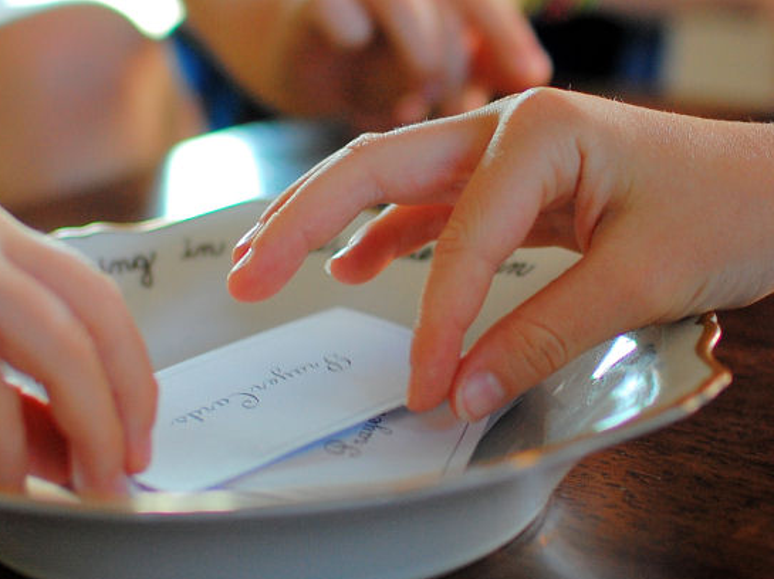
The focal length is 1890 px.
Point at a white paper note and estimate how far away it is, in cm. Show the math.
Location: (273, 396)
Endpoints: (137, 478), (409, 334)
Span in pixels = sqrt((409 - 137)^2 + (478 - 334)^2) = 308 px
Actual span ≈ 7.8 cm
Distance = focal length * actual span / span in pixels = 1890 * 7.8 / 308 = 47.9 cm
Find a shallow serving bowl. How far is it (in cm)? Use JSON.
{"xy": [318, 522], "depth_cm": 39.6}
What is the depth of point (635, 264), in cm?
45.5
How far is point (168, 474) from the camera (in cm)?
44.1
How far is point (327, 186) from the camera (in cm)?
47.7
